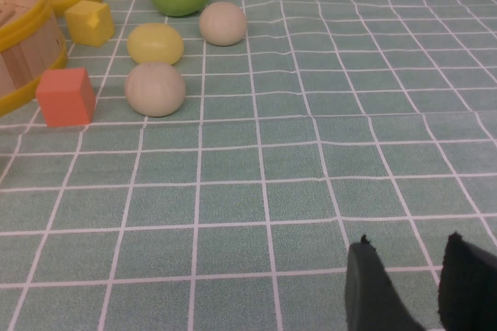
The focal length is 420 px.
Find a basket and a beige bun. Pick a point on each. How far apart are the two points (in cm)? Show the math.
Basket: at (3, 44), depth ≈ 34.9 cm
Beige bun: at (154, 82), depth ≈ 34.7 cm
Gap in the image plane ≈ 13.0 cm
Depth gap = 34.9 - 34.7 = 0.2 cm
Distance = sqrt(gap in the image plane^2 + depth gap^2) = sqrt(13.0^2 + 0.2^2) = 13.0 cm
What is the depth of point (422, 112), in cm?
36.8
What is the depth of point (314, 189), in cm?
30.1
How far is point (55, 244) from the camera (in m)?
0.27
